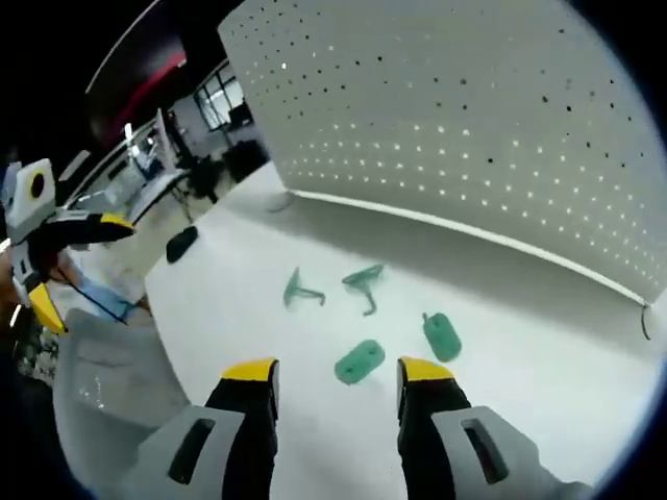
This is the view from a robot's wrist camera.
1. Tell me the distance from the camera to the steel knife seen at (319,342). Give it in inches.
I don't see a steel knife.
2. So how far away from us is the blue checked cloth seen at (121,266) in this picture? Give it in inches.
This photo doesn't show any blue checked cloth.
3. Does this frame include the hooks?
yes
